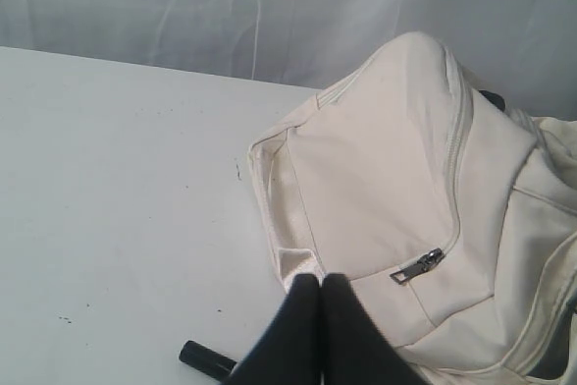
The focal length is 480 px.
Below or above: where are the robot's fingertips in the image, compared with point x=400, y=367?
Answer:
above
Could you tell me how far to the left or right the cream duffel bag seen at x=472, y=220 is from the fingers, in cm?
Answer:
right 8.6 centimeters
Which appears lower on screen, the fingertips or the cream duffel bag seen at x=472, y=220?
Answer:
the fingertips
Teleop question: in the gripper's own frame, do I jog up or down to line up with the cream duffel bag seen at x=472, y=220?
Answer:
down
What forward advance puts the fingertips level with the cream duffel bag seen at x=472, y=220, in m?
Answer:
about 0.140 meters
